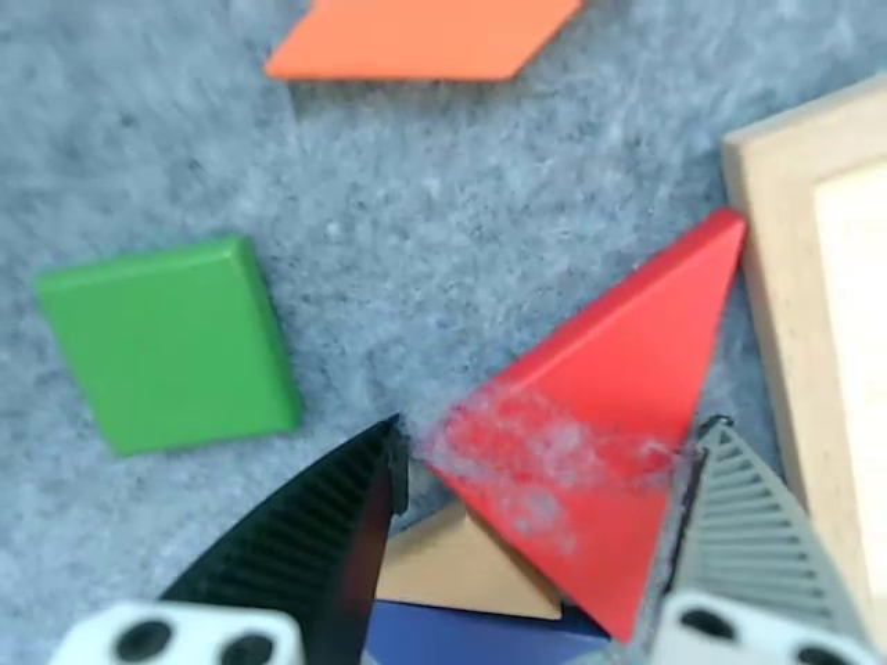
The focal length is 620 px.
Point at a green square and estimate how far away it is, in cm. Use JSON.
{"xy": [167, 345], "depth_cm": 10.4}
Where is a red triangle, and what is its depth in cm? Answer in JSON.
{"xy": [610, 402], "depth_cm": 10.8}
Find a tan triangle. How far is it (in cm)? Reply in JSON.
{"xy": [464, 570], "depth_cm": 12.5}
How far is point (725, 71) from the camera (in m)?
0.094
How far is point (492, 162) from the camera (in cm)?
10.0
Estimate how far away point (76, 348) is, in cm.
10.4
